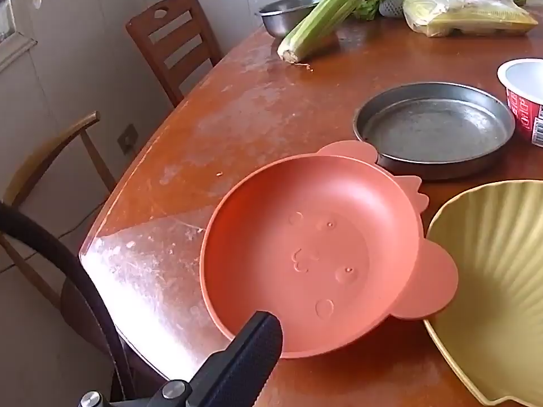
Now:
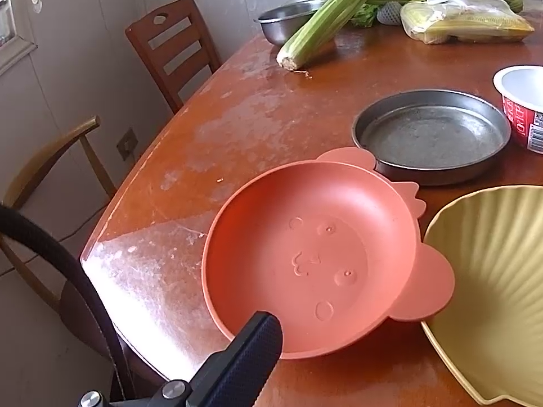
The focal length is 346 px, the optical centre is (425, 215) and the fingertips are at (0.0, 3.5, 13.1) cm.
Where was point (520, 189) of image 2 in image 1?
[524, 183]
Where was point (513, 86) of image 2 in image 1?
[517, 79]
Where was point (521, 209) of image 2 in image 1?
[526, 204]
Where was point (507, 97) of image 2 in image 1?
[511, 90]
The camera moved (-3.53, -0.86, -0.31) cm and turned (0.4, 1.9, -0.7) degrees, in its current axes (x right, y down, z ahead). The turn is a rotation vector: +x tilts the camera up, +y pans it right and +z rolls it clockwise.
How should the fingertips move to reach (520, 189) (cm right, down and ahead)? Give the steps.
In image 1: (524, 183)
Lens distortion: small
With the camera's turn undone = (524, 183) rotated by (-0.4, -1.9, 0.7) degrees = (512, 187)
Disparity in x = 512 - 520 = -8 px, too small to triangulate
Depth by eye: about 22.3 cm
Right of the camera: about 6.3 cm
Down from the camera: about -1.7 cm
From the fingertips = (right, down, depth) - fingertips = (6.3, -1.7, 22.3) - (0.0, 3.5, 13.1) = (6.3, -5.2, 9.2) cm
Between the fingers? no
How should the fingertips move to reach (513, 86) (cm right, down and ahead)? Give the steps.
In image 1: (517, 79)
Lens distortion: too large to triangulate
Depth by eye: about 31.5 cm
Right of the camera: about 8.6 cm
Down from the camera: about -12.7 cm
From the fingertips = (right, down, depth) - fingertips = (8.6, -12.7, 31.5) - (0.0, 3.5, 13.1) = (8.6, -16.2, 18.4) cm
Between the fingers? no
